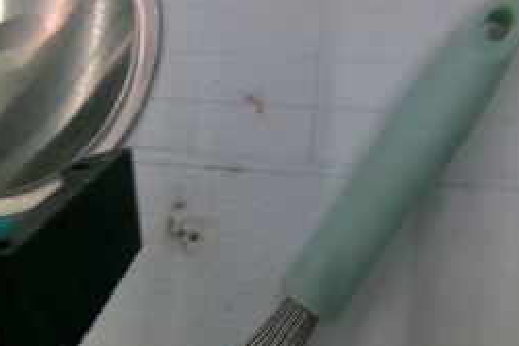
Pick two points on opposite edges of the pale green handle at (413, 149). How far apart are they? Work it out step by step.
Physical size ≈ 2.2 cm
Edge pixels: (384, 129), (442, 169)
Size in pixels = √((442 - 384)² + (169 - 129)²) = 70 px
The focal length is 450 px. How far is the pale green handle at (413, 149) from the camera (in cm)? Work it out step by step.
Depth = focal length × physical size / size in pixels = 450 × 2.2 / 70 = 14.1 cm
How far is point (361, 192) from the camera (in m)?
0.143
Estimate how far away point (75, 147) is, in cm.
17.6
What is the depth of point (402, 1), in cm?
17.0
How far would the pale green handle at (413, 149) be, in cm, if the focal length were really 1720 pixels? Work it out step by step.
Depth = focal length × physical size / size in pixels = 1720 × 2.2 / 70 = 54.1 cm
